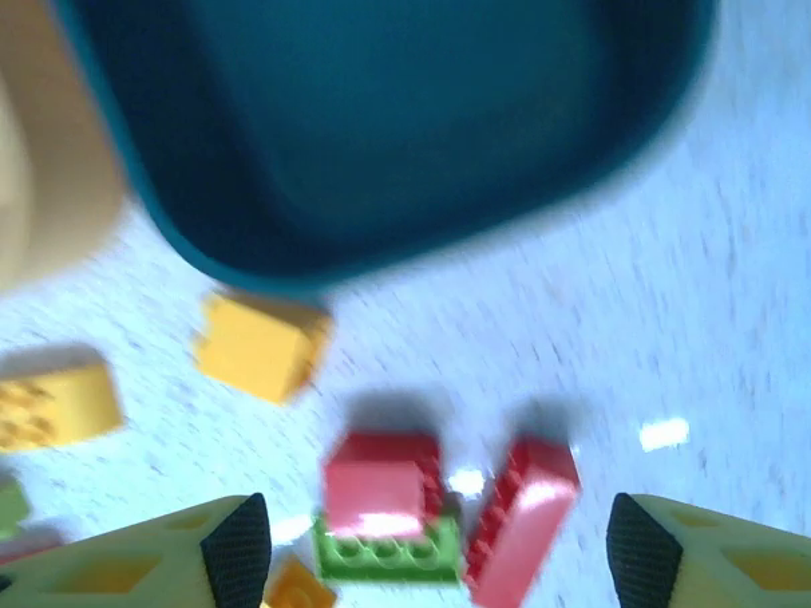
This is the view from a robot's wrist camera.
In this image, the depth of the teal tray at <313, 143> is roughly 203 mm.
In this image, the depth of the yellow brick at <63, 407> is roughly 223 mm.
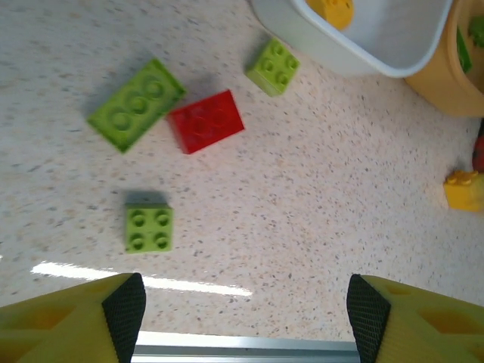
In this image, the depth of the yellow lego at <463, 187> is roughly 349 mm.
